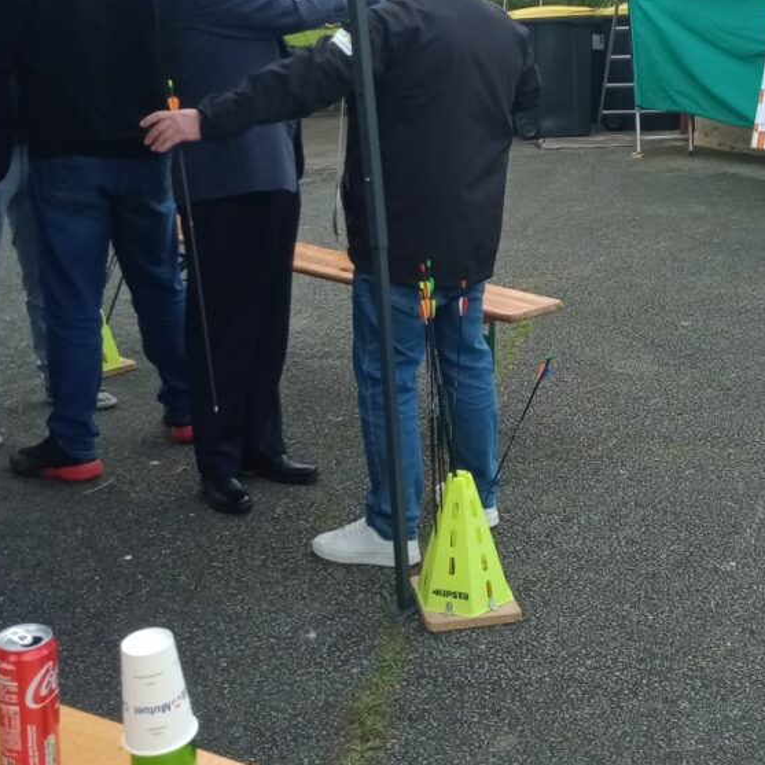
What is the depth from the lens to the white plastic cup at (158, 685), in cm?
149.6
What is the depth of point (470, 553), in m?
2.88
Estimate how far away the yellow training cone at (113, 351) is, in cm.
483.6
